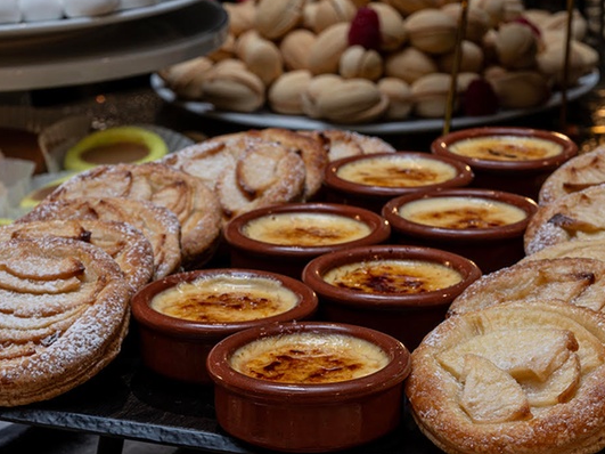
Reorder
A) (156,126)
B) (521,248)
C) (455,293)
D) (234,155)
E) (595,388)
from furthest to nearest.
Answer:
1. (156,126)
2. (234,155)
3. (521,248)
4. (455,293)
5. (595,388)

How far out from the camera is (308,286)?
1605mm

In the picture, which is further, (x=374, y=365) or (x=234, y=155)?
(x=234, y=155)

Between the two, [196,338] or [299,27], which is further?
[299,27]

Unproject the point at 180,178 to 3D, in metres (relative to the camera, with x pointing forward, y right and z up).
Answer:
(1.98, -0.21, 0.08)

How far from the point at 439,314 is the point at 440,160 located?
2.31 feet

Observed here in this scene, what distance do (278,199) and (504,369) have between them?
749mm

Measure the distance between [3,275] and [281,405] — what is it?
514 millimetres

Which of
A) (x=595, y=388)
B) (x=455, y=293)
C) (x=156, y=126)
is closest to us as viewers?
(x=595, y=388)

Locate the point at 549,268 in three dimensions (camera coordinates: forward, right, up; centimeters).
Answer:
(155, 34, -6)

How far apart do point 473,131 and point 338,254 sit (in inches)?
31.1

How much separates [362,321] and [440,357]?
217mm

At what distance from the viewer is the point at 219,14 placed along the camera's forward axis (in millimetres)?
3165

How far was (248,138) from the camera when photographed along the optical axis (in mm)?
2243

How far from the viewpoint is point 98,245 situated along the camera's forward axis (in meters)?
1.68

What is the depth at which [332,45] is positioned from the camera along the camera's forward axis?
3.52m

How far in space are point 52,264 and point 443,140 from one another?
1.02m

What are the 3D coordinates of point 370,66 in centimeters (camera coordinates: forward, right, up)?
(344, 21, 49)

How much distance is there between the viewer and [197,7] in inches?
127

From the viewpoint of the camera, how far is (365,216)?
1.92 metres

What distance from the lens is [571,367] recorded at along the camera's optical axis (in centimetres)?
132

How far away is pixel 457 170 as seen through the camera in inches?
85.4

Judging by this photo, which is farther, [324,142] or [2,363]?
[324,142]
